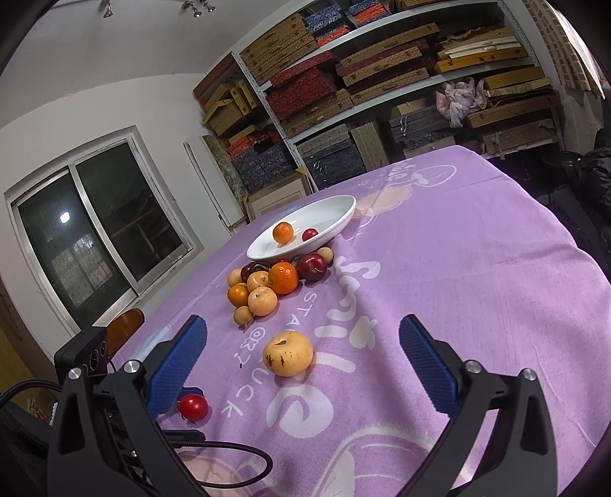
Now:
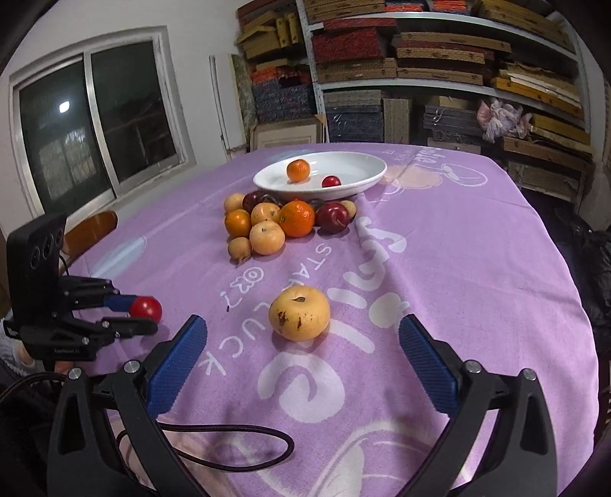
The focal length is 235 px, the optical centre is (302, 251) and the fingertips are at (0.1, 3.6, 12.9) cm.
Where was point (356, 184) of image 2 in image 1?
[329, 229]
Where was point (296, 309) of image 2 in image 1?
[278, 350]
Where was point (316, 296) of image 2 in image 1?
[295, 336]
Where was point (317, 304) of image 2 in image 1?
[296, 343]
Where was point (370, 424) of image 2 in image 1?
[356, 431]
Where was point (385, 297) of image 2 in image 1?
[360, 321]
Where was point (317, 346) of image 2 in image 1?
[308, 377]
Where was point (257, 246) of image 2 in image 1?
[255, 310]
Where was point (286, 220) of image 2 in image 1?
[273, 282]
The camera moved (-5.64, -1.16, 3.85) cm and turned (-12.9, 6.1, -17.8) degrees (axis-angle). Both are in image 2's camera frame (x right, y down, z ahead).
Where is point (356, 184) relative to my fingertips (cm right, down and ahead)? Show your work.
Same point in image 1: (329, 229)
Lens distortion: too large to triangulate
Depth ≈ 33.8 cm
Right of the camera ≈ 8.1 cm
Down from the camera ≈ -10.2 cm
From the fingertips = (right, down, depth) - fingertips = (8.1, -10.2, 33.8) - (0.1, 3.6, 12.9) = (8.0, -13.8, 20.9) cm
Between the fingers? no
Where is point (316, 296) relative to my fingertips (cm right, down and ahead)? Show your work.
Same point in image 1: (295, 336)
Lens distortion: small
Corrected for the turn = (295, 336) rotated by (12.9, -6.1, 17.8) degrees = (254, 272)
Disparity in x = 254 - 316 = -62 px
Pixels from centre = 254 - 302 = -48 px
Depth = (focal length × move right - pixels from centre × move ahead) / disparity = (235 × (-5.64) - (-48) × 3.85) / (-62) = (-1325.4 - (-184.8)) / (-62) = -1140.6 / (-62) = 18.4 cm
Right of the camera = (x - centre x) × depth / focal length = (316 - 302) × 18.4 / 235 = 1.1 cm
Down from the camera = (y - centre y) × depth / focal length = (296 - 251) × 18.4 / 235 = 3.5 cm
From the fingertips = (right, down, depth) - fingertips = (1.1, 3.5, 18.4) - (0.1, 3.6, 12.9) = (1.0, -0.1, 5.5) cm
Between the fingers? no
